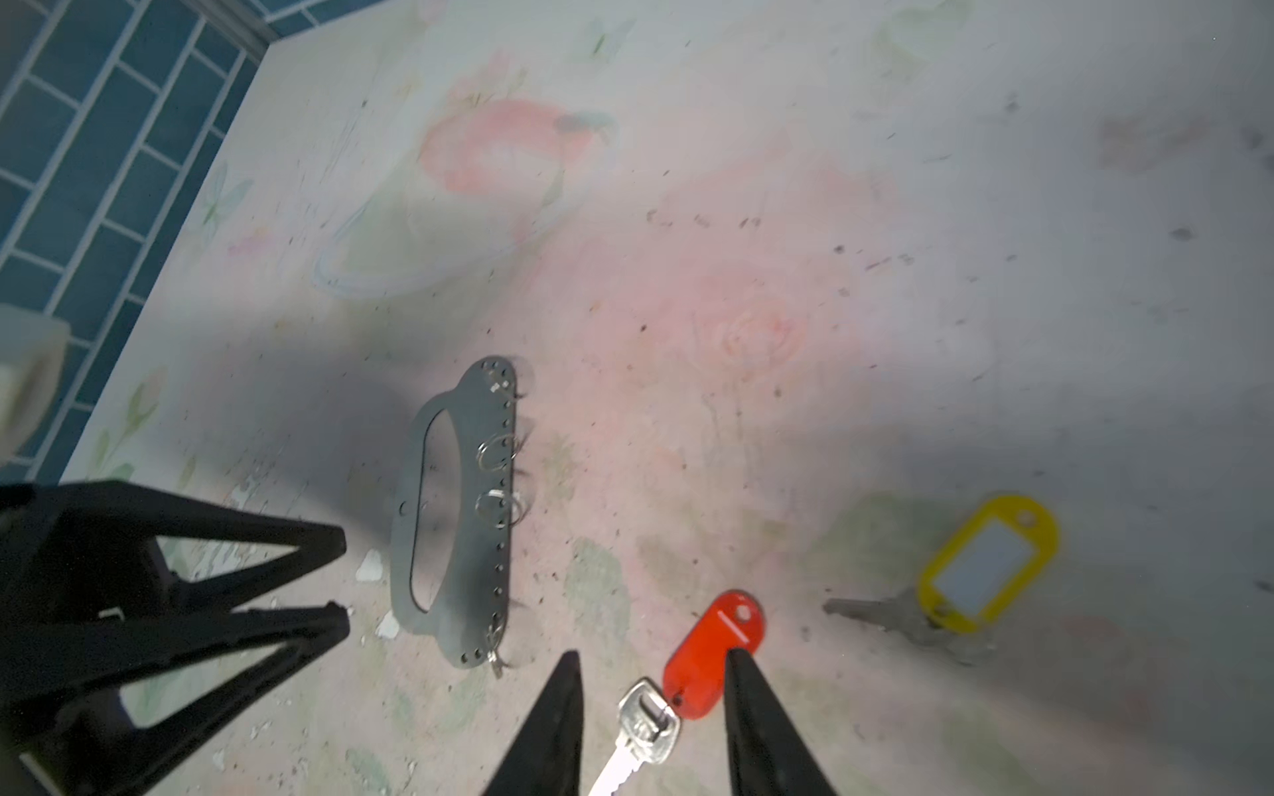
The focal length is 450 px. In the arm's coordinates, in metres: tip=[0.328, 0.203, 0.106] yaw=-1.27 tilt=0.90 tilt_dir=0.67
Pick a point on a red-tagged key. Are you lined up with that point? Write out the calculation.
Red-tagged key: pixel (732, 623)
Going straight down, the gripper lands at: (739, 637)
Gap right in the picture ≈ -0.003 m
Gap up in the picture ≈ 0.005 m
Picture right, in the arm's axes = (cos(yaw), sin(yaw)) = (cos(-1.27), sin(-1.27)) = (0.296, -0.955)
Picture up, in the arm's axes = (-sin(yaw), cos(yaw)) = (0.955, 0.296)
Move = gap right · picture right + gap up · picture up = -0.003 · (0.296, -0.955) + 0.005 · (0.955, 0.296) = (0.004, 0.004) m
Goal = tip + move = (0.328, 0.203) + (0.004, 0.004) = (0.332, 0.207) m
Distance to move = √(0.004² + 0.004²) = 0.006 m
Lined up (within 0.02 m)? 0.006 < 0.02, so yes
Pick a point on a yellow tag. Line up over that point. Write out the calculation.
Yellow tag: pixel (1002, 548)
Going straight down, the gripper lands at: (739, 637)
Gap right in the picture ≈ 0.088 m
Gap up in the picture ≈ 0.028 m
Picture right, in the arm's axes = (cos(yaw), sin(yaw)) = (cos(-1.27), sin(-1.27)) = (0.296, -0.955)
Picture up, in the arm's axes = (-sin(yaw), cos(yaw)) = (0.955, 0.296)
Move = gap right · picture right + gap up · picture up = 0.088 · (0.296, -0.955) + 0.028 · (0.955, 0.296) = (0.053, -0.076) m
Goal = tip + move = (0.328, 0.203) + (0.053, -0.076) = (0.381, 0.127) m
Distance to move = √(0.053² + (-0.076)²) = 0.093 m
Lined up to begin with (within 0.02 m)? 0.093 ≥ 0.02, so no
